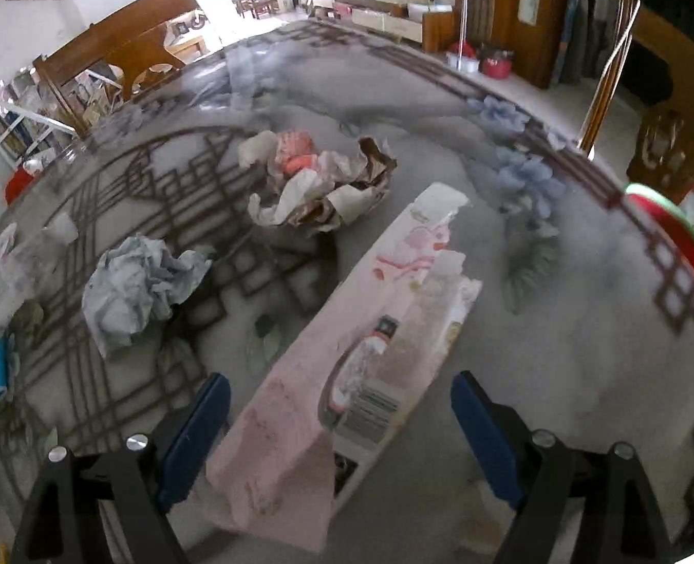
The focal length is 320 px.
Query: The surface at 212,61 — depth, in mm? Just the number.
Result: 412
Query: The surface at 535,251 — depth, in mm? Just the number.
Result: 174
Query: The surface at 230,257 — depth, in mm? Just the number.
Result: 195
Query: The surface at 541,170 — depth, in mm? Just the number.
Result: 208
